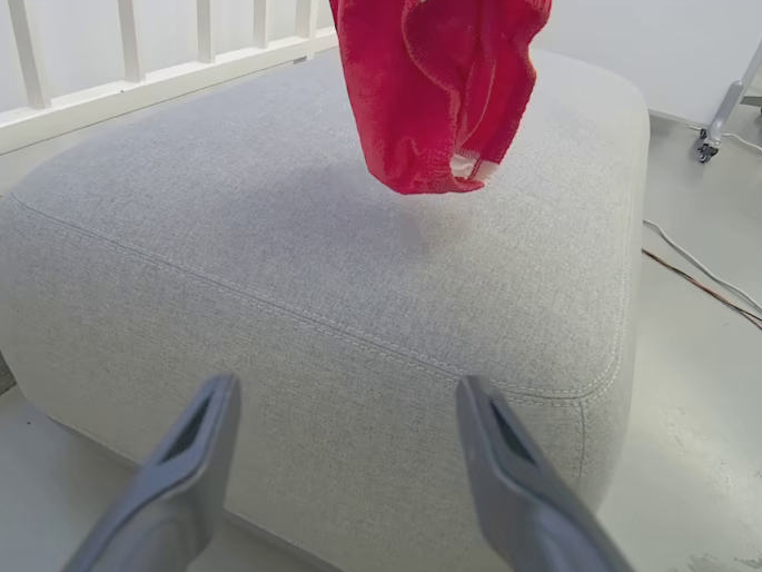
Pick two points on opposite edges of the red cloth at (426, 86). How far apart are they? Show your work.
True size ≈ 11.1 cm
Opposite edges: (347, 86), (533, 86)
Size in the image = 533 − 347 = 186 px
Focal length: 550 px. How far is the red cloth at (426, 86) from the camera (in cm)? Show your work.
Depth = focal length × true size / size in the image = 550 × 11.1 / 186 = 32.8 cm
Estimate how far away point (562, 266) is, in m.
0.392
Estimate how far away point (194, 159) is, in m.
0.444
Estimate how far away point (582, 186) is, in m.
0.502
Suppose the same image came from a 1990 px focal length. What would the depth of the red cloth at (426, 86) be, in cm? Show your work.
Depth = focal length × true size / size in the image = 1990 × 11.1 / 186 = 118.8 cm
